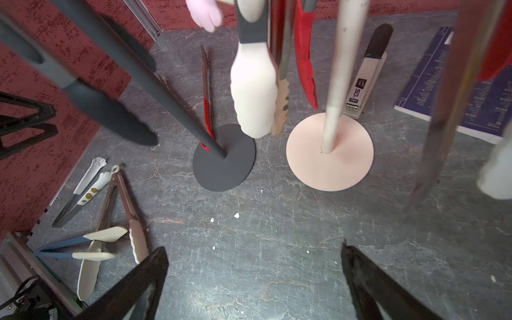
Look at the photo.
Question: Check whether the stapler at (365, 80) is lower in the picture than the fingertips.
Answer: no

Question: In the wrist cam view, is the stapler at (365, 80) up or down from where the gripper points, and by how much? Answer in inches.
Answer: up 2.4 inches

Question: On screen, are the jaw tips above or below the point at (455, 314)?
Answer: above

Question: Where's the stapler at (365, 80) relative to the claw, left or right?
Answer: right

